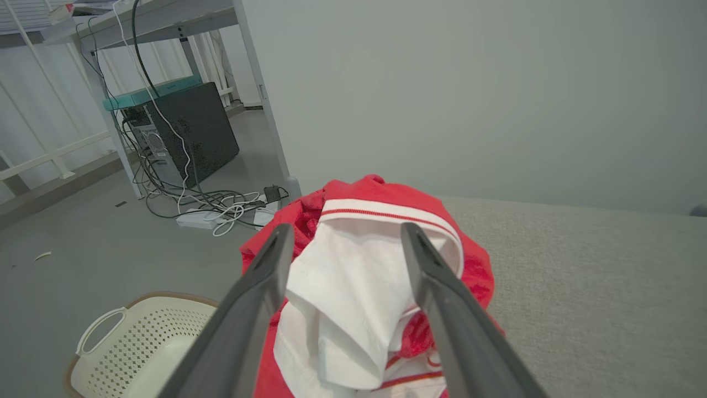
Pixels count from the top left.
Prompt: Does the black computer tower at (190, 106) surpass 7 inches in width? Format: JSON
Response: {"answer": true}

